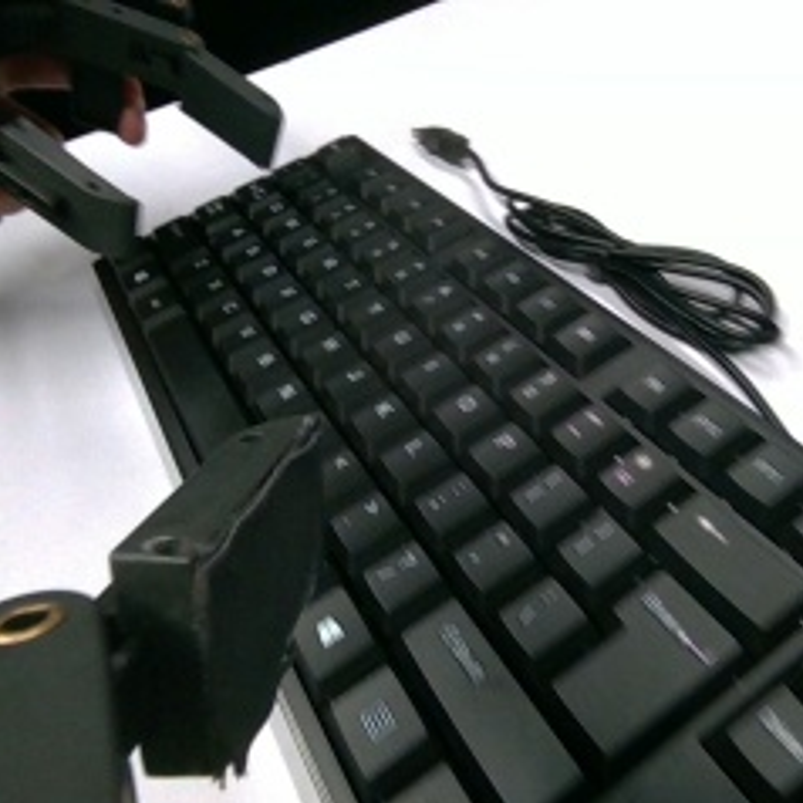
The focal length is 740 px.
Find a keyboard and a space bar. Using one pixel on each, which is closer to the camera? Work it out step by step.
Keyboard: pixel (578, 646), depth ~ 14.9 cm
Space bar: pixel (200, 396), depth ~ 22.6 cm
Compare the depths: 14.9 < 22.6
Answer: keyboard
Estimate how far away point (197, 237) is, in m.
0.298
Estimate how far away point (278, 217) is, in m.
0.290
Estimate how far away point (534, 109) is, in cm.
36.0
